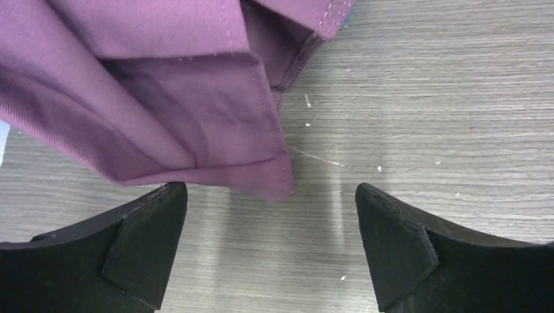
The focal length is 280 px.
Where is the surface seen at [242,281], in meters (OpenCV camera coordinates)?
(-0.022, 0.080, 0.182)

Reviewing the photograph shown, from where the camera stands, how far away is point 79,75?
10.0 centimetres

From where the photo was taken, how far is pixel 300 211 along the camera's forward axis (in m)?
0.186

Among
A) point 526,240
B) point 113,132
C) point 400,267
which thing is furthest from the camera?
point 526,240

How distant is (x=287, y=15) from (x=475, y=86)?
0.151 metres

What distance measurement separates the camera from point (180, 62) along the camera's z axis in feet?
0.380

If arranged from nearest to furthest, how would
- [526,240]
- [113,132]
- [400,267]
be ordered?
[400,267], [113,132], [526,240]

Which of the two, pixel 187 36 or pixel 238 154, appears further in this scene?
pixel 238 154

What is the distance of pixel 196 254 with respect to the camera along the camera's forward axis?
0.190 meters

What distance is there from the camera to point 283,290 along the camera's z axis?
0.582 feet

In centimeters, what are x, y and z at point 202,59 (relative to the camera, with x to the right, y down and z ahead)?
(-3.0, -4.0, 11.3)

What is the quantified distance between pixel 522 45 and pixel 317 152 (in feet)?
0.505

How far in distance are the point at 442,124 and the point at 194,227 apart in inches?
7.06

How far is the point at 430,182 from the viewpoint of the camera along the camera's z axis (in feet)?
0.581

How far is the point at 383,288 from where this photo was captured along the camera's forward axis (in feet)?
0.329

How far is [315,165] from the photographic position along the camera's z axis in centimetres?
19.0

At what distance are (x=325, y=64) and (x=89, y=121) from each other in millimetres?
152

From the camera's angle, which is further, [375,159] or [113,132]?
[375,159]

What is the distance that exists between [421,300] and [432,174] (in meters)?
0.122

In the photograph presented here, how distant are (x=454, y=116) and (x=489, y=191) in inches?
2.02

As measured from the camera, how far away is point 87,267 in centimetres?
6.9

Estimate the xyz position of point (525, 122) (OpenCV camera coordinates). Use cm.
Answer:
(15.7, -2.3, 17.6)

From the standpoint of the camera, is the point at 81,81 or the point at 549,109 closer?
the point at 81,81
